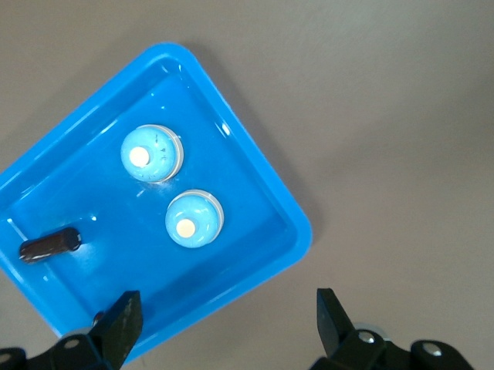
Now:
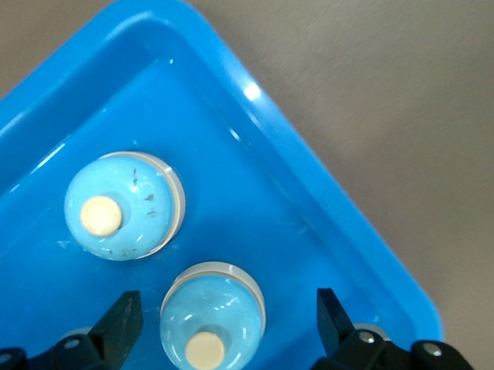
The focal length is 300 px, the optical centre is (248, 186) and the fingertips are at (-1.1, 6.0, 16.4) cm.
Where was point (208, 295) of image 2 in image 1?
[191, 204]
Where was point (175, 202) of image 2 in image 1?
[177, 153]
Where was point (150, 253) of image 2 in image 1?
[162, 180]
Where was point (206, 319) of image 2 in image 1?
[188, 214]
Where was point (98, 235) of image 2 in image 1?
[137, 166]
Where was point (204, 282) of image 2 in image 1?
[190, 198]
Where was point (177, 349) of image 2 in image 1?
[172, 227]
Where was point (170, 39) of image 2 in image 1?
[178, 67]
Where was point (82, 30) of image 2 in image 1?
[133, 62]
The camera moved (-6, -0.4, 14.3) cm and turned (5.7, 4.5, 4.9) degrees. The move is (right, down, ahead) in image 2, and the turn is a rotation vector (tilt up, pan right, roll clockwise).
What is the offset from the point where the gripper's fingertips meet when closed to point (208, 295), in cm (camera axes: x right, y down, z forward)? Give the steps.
Match in image 1: (191, 204)
Lens distortion: small
With the camera's turn undone = (191, 204) rotated by (-5.7, -4.5, -4.9) degrees = (168, 241)
Disparity in y = 241 - 295 = -54 px
Pixels from centre = 241 - 186 = 55 px
Depth = (focal length * move down - pixels from centre * move ahead) / disparity = (300 * (-0.4) - 55 * 14.3) / (-54) = (-120 - 786.5) / (-54) = -906.5 / (-54) = 16.8 cm
Right of the camera = (x - centre x) * depth / focal length = (208 - 248) * 16.8 / 300 = -2.2 cm
Down from the camera = (y - centre y) * depth / focal length = (295 - 186) * 16.8 / 300 = 6.1 cm
Offset = (right, down, depth) - fingertips = (-2.2, 6.1, 16.8) - (-1.1, 6.0, 16.4) = (-1.1, 0.1, 0.4) cm
Between the fingers? yes
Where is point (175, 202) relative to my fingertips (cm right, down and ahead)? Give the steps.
Match in image 1: (177, 153)
Lens distortion: small
With the camera's turn undone = (177, 153) rotated by (-5.7, -4.5, -4.9) degrees = (151, 190)
Disparity in x = 151 - 175 = -24 px
Pixels from centre = 151 - 248 = -97 px
Depth = (focal length * move right - pixels from centre * move ahead) / disparity = (300 * (-6) - (-97) * 14.3) / (-24) = (-1800 - (-1387.1)) / (-24) = -412.9 / (-24) = 17.2 cm
Right of the camera = (x - centre x) * depth / focal length = (175 - 248) * 17.2 / 300 = -4.2 cm
Down from the camera = (y - centre y) * depth / focal length = (202 - 186) * 17.2 / 300 = 0.9 cm
Offset = (right, down, depth) - fingertips = (-4.2, 0.9, 17.2) - (-1.1, 6.0, 16.4) = (-3.1, -5.1, 0.8) cm
Between the fingers? no
